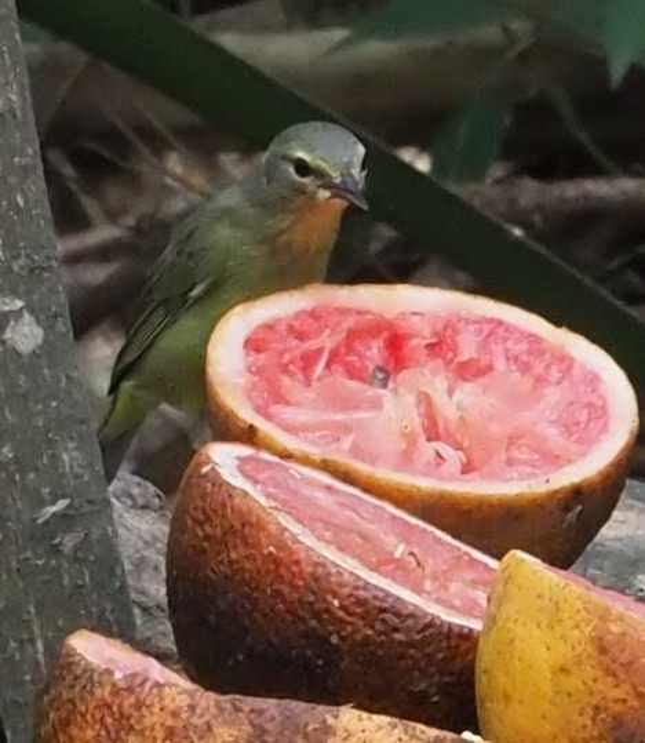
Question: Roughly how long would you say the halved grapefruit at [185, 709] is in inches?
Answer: 3.5 inches.

